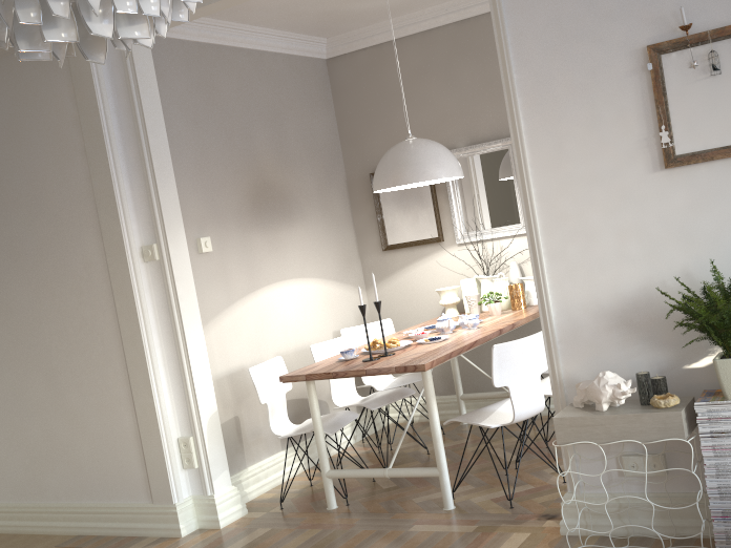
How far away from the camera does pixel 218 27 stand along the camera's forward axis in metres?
5.60

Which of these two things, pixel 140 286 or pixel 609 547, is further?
pixel 140 286

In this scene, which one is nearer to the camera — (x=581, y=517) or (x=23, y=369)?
(x=581, y=517)

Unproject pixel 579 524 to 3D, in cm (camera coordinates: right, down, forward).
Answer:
(89, 105, 385)

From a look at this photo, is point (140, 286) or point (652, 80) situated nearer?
point (652, 80)

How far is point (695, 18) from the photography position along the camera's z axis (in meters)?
3.42

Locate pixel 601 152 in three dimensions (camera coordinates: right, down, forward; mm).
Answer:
(928, -477, 3657)

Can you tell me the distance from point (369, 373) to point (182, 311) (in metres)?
1.09

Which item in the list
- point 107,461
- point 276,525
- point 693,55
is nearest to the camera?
point 693,55

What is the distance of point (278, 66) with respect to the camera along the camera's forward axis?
620 centimetres

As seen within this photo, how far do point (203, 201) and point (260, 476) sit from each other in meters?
1.64

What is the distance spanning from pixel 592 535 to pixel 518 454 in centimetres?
119

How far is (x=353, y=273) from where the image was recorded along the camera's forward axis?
21.9 feet

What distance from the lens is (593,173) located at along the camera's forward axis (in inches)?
145

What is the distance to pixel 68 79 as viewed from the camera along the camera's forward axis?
4.88 m

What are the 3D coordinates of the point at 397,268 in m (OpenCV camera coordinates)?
(0.23, -0.04, 6.62)

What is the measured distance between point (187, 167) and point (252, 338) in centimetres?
109

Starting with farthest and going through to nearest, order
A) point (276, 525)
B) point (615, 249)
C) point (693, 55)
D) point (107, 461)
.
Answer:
1. point (107, 461)
2. point (276, 525)
3. point (615, 249)
4. point (693, 55)

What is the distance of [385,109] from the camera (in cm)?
652

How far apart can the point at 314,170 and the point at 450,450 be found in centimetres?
212

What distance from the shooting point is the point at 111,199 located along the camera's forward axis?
4.82m

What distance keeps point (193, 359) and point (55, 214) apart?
3.60ft

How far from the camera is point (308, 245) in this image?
6.23 meters
